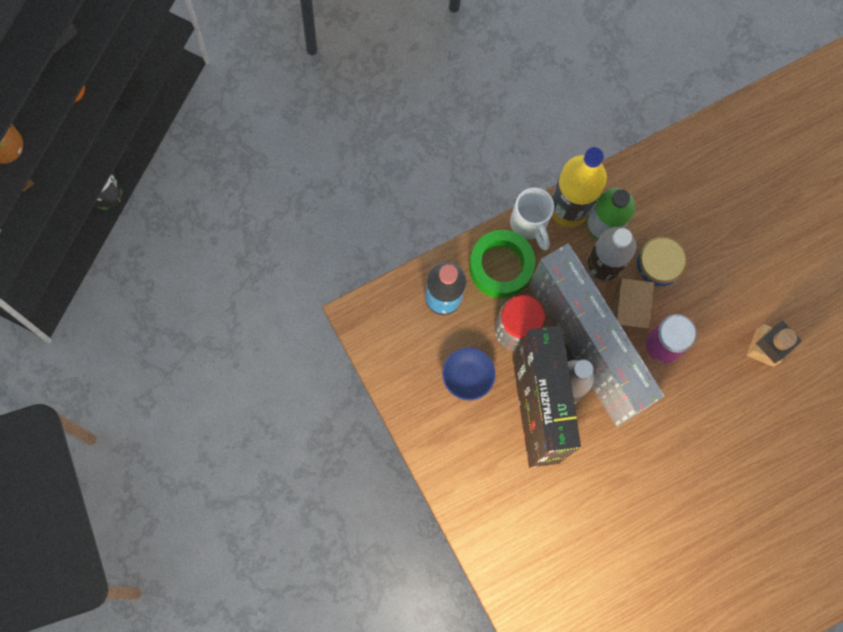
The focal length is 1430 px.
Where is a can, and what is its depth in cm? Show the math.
Location: (671, 338)
Opposite edges: (657, 325), (684, 352)
Size in pixels = √((684 - 657)² + (352 - 325)²) = 38 px
Actual size ≈ 6.4 cm
Depth = focal length × actual size / size in pixels = 1430 × 6.4 / 38 = 240.8 cm
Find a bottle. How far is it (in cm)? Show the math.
Location: (444, 288)
Opposite edges: (426, 285), (463, 291)
Size in pixels = √((463 - 426)² + (291 - 285)²) = 37 px
Actual size ≈ 6.4 cm
Depth = focal length × actual size / size in pixels = 1430 × 6.4 / 37 = 247.4 cm
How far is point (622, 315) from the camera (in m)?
2.481
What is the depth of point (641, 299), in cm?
248.7
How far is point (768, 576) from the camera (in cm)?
246.3
